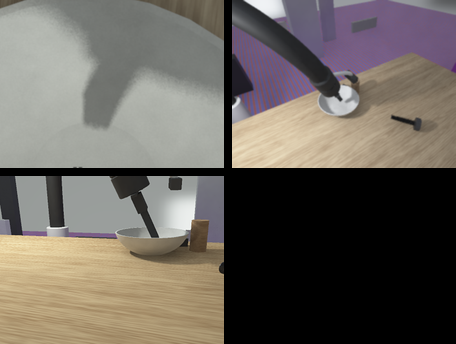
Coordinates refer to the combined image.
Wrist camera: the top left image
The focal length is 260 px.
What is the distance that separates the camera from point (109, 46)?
11.9 cm

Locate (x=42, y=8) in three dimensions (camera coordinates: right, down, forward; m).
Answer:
(-0.027, -0.029, 0.102)

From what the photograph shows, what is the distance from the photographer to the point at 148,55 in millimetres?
116

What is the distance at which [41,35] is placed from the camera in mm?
115

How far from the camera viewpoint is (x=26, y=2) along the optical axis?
0.101 m

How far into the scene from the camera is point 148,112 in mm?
135

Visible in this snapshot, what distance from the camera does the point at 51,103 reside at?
0.141 metres

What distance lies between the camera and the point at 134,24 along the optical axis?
0.105 meters

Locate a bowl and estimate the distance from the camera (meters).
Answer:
(108, 113), 0.140 meters

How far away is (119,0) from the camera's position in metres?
0.097
